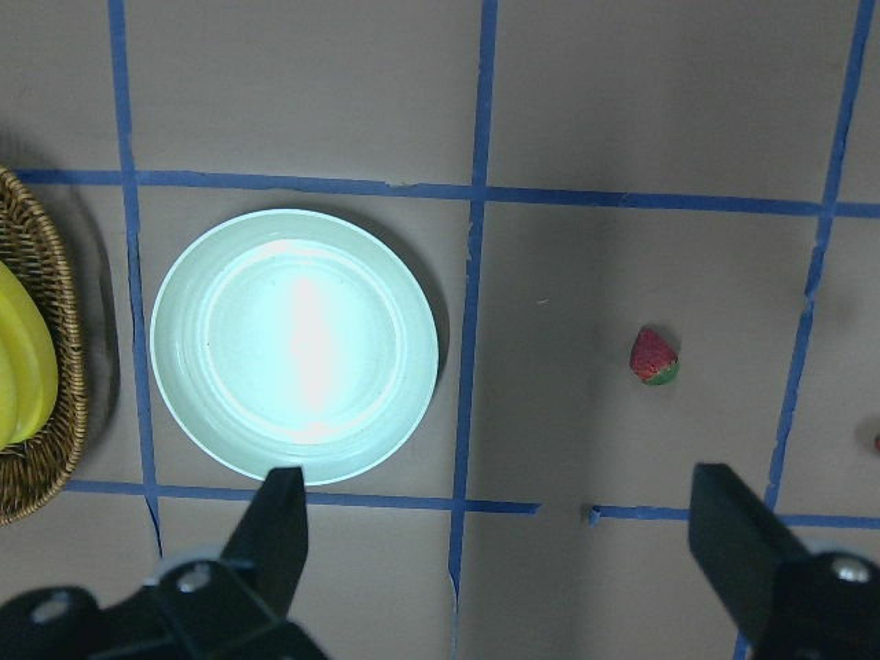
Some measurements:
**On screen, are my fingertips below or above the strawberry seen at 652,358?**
below

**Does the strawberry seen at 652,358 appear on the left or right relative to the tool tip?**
right

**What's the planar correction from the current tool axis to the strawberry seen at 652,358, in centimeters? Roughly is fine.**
right 12; down 4

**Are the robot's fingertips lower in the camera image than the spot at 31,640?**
no

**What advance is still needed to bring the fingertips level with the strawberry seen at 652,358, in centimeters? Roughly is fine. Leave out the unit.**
28

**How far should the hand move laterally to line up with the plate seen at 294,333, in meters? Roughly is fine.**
left 0.13

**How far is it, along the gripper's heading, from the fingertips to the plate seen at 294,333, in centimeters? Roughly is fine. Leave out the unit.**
30

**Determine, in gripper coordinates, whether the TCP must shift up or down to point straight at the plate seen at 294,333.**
down

